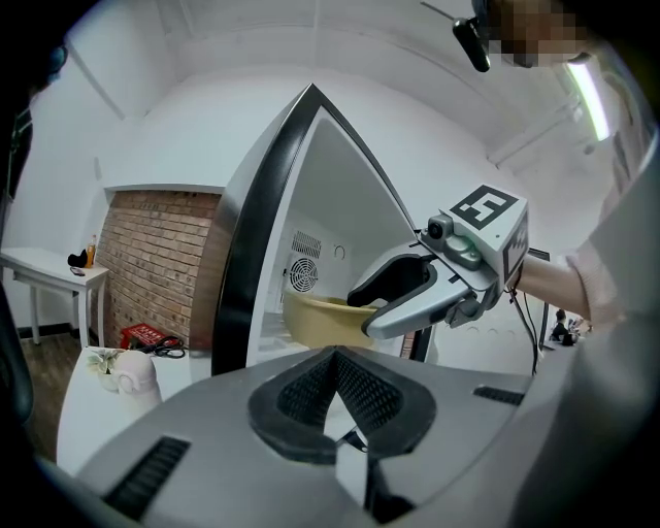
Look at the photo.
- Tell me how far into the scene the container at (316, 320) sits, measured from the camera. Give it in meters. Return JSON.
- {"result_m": 0.147}
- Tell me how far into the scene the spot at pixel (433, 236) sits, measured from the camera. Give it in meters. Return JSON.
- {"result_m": 0.150}
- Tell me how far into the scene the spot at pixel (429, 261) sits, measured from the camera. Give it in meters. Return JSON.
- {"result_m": 0.152}
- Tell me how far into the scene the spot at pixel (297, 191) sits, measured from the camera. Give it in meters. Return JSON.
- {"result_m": 0.263}
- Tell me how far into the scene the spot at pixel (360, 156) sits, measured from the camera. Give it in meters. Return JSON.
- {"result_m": 0.170}
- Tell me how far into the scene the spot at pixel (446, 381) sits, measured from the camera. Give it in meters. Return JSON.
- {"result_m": 0.046}
